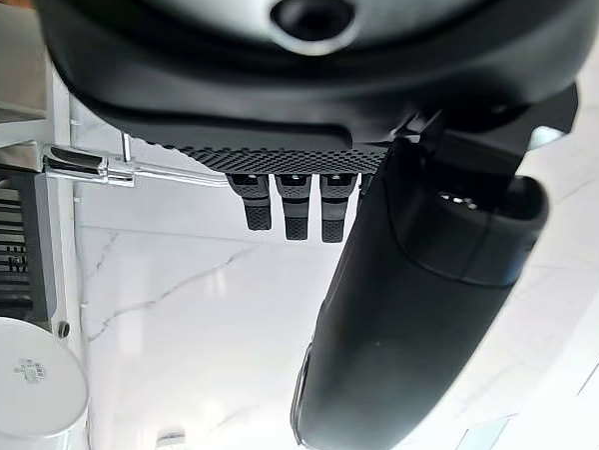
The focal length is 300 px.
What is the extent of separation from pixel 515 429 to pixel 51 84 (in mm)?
1737

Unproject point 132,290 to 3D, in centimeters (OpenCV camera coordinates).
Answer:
(-33.3, 13.2, 62.7)

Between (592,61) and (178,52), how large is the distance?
975mm

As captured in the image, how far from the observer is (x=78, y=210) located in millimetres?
539

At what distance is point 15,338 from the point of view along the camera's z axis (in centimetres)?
32.5

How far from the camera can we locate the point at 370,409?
0.246 ft

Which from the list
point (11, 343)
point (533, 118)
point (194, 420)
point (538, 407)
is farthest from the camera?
point (538, 407)

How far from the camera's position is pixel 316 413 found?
0.270 ft

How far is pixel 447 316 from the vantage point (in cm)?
6.0

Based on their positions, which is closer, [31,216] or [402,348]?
[402,348]

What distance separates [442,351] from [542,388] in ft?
5.072

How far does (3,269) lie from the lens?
0.388 meters

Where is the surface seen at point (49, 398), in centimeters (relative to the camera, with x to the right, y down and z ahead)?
(-24.2, 16.8, 30.3)

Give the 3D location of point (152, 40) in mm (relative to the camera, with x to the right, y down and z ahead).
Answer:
(-24, -30, 52)

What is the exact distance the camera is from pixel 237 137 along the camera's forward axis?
6.9cm

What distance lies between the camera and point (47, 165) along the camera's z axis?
385 millimetres

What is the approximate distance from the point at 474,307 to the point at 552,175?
3.117 ft

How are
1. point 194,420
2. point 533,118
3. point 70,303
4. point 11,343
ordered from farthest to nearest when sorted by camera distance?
1. point 194,420
2. point 70,303
3. point 11,343
4. point 533,118

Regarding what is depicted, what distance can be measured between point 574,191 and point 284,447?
122.4 cm

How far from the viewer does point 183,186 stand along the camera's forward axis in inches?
23.07

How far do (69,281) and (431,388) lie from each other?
615 millimetres

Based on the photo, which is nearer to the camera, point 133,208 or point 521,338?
point 133,208
